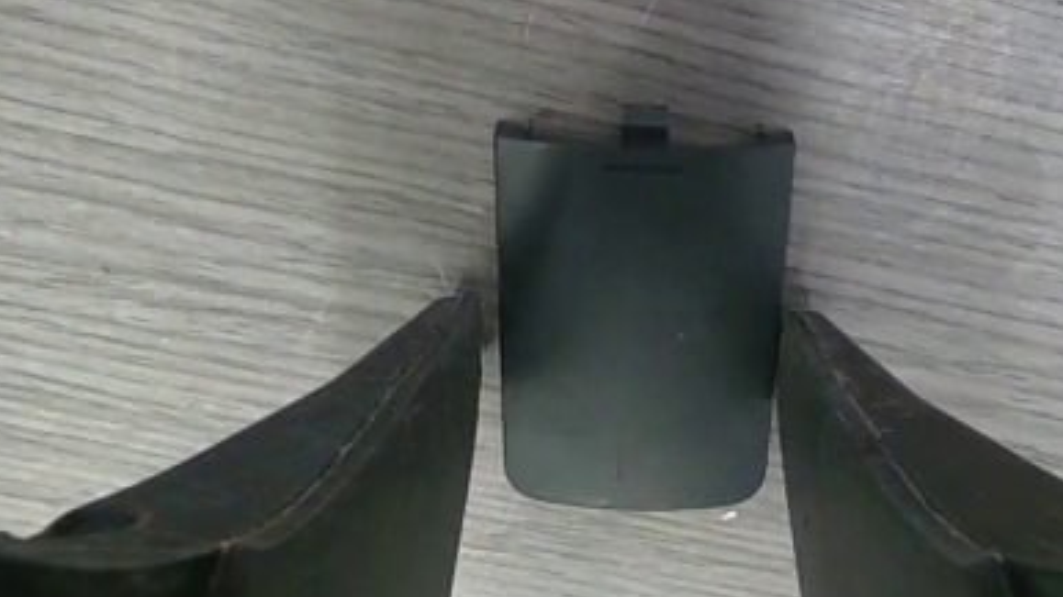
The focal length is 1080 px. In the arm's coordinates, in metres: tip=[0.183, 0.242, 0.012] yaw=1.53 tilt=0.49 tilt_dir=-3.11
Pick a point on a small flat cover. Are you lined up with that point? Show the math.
Small flat cover: at (640, 315)
Spot straight below the gripper: (622, 330)
Offset right in the picture ≈ 0.003 m
Offset up in the picture ≈ 0.006 m
Picture right, in the arm's axes = (cos(yaw), sin(yaw)) = (cos(1.53), sin(1.53)) = (0.041, 0.999)
Picture up, in the arm's axes = (-sin(yaw), cos(yaw)) = (-0.999, 0.041)
Move = offset right · picture right + offset up · picture up = 0.003 · (0.041, 0.999) + 0.006 · (-0.999, 0.041) = (-0.006, 0.003) m
New position = tip + move = (0.183, 0.242) + (-0.006, 0.003) = (0.177, 0.245) m
Length of the move = √((-0.006)² + 0.003²) = 0.007 m
Lined up (within 0.02 m)? 0.007 < 0.02, so yes
